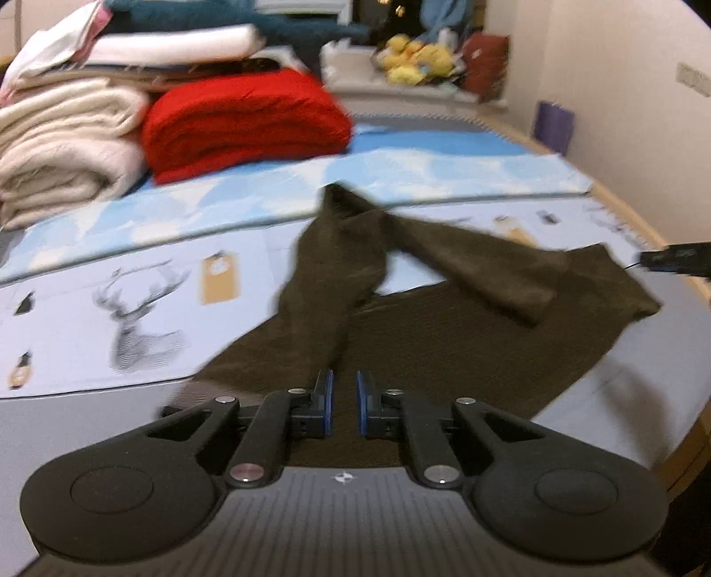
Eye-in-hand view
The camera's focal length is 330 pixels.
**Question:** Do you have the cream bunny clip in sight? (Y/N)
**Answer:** N

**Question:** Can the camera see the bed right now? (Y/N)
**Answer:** Y

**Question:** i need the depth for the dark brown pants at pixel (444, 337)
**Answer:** Maybe 43.2 cm.

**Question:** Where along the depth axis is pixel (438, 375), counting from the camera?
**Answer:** It's about 38.1 cm away.

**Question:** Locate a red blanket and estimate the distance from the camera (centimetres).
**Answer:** (244, 122), 71.3 cm

